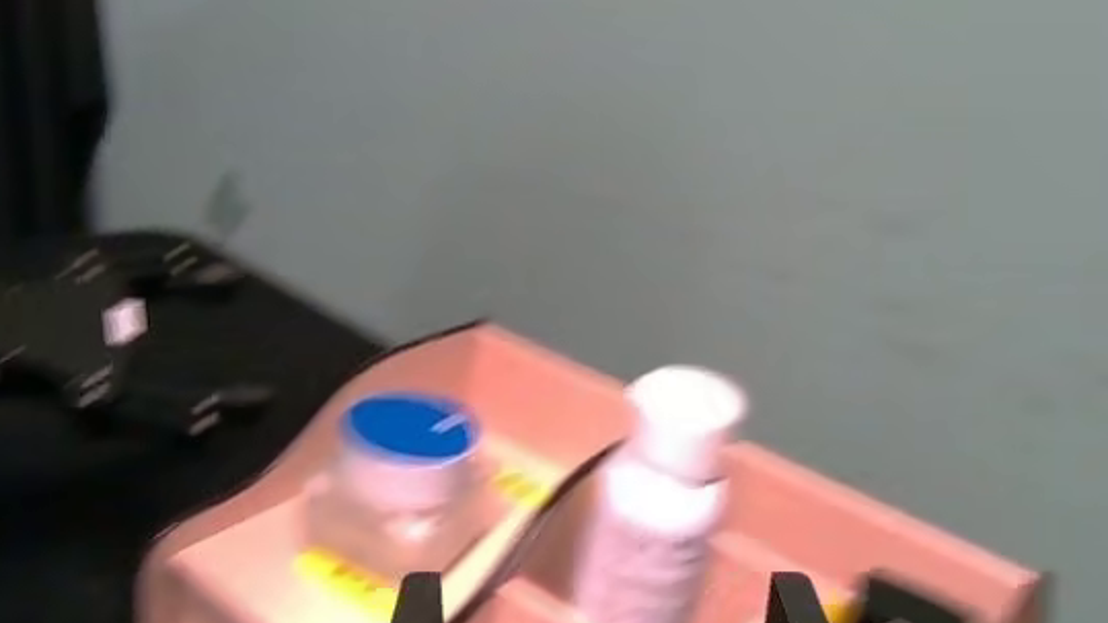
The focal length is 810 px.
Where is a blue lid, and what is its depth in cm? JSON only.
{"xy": [397, 424], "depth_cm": 31.6}
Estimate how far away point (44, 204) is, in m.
0.89
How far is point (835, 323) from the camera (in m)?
0.48
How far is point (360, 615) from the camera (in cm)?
29.3
